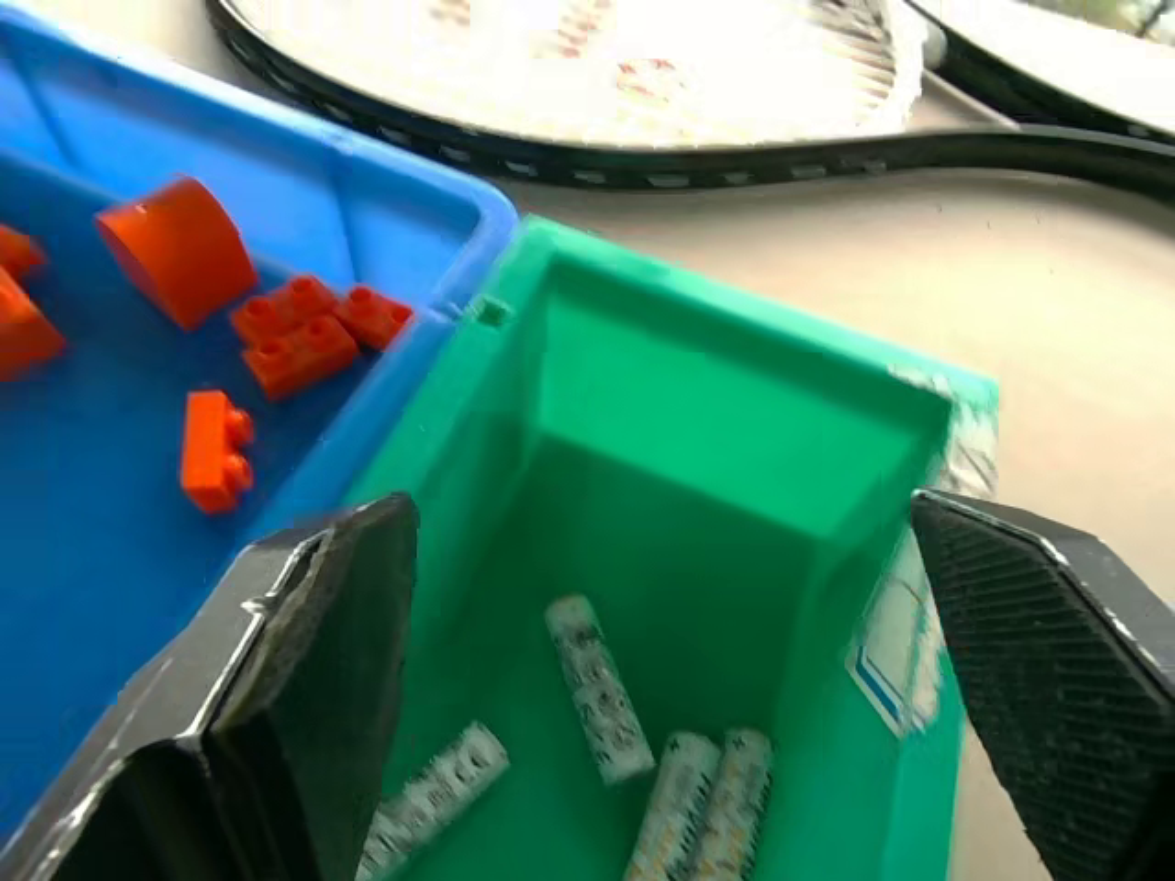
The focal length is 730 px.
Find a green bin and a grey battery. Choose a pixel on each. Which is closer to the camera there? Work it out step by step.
Green bin: pixel (680, 512), depth ≈ 20.7 cm
Grey battery: pixel (474, 760), depth ≈ 17.2 cm
Compare the depths: 17.2 < 20.7
Answer: grey battery
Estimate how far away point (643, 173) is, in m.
0.287
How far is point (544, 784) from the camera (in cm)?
17.4
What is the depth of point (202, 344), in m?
0.226
